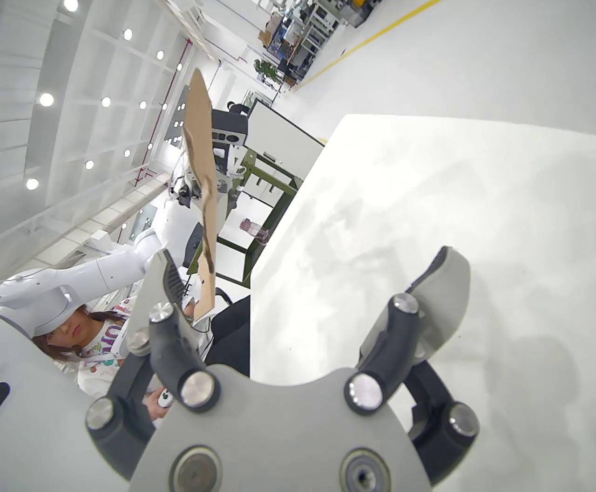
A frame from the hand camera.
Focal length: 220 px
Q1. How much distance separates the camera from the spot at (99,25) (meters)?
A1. Roughly 3.44 m from the viewpoint.

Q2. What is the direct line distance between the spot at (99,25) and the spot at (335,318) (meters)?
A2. Approximately 5.98 m.

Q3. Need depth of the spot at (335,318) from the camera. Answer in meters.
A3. About 0.32 m.

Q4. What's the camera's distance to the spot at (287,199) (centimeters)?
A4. Around 127 cm.

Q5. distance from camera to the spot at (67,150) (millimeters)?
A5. 4203 mm.

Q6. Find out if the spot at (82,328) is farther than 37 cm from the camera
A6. Yes.

